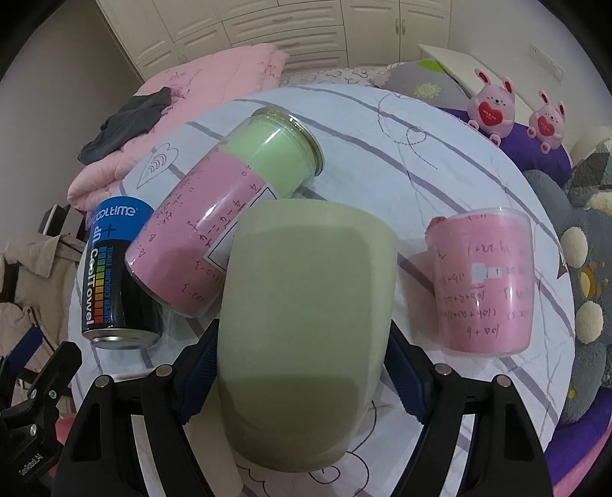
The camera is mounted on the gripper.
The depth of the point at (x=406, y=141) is 17.6 centimetres.
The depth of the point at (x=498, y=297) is 7.5 centimetres.
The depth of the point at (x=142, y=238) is 10.8 centimetres.
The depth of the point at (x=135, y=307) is 12.4 centimetres.
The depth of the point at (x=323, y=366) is 7.1 centimetres.
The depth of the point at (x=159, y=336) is 14.1 centimetres.
